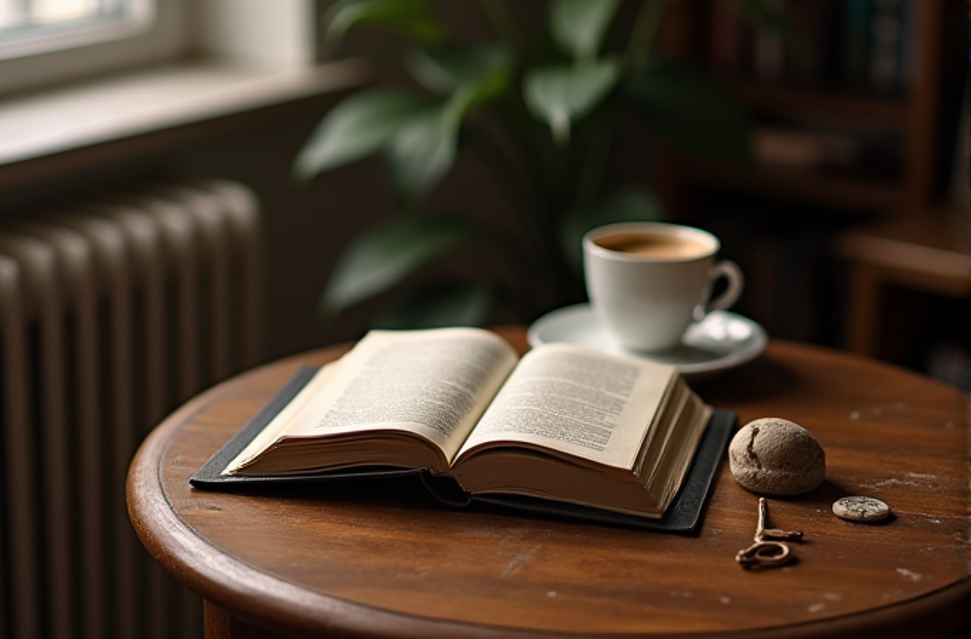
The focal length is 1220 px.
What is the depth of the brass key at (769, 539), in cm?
76.5
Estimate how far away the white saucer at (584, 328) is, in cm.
112.5
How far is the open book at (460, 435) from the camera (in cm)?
85.4
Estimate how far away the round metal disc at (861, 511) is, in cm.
81.4
